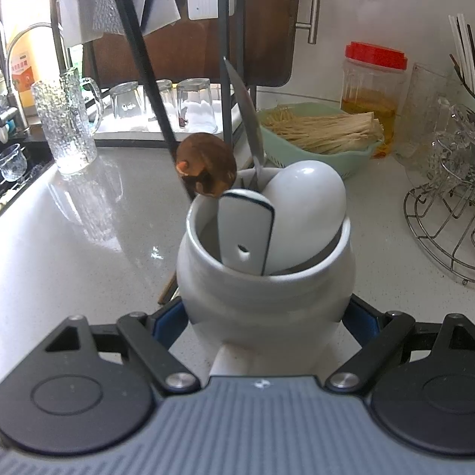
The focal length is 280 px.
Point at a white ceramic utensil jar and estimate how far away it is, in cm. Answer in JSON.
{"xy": [287, 316], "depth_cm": 9.0}
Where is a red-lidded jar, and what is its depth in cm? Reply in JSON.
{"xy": [373, 70], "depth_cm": 30.4}
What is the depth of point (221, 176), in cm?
10.8
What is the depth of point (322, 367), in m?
0.176
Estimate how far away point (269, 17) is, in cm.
30.8
